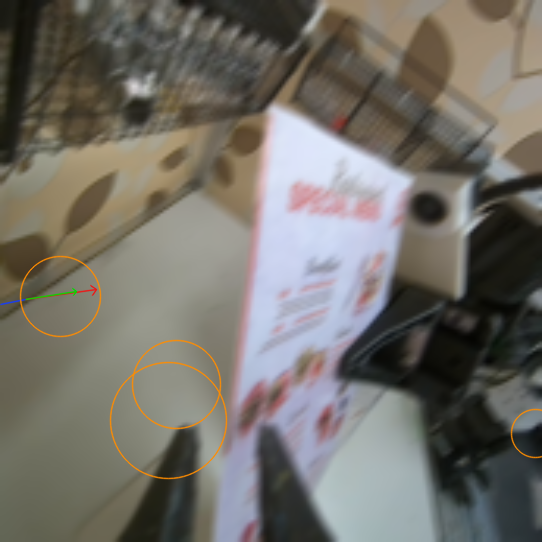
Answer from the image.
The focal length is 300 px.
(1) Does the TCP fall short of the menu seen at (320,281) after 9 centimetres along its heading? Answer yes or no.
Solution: no
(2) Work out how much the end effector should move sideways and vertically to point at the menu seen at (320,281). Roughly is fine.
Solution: 4 centimetres right and 3 centimetres up
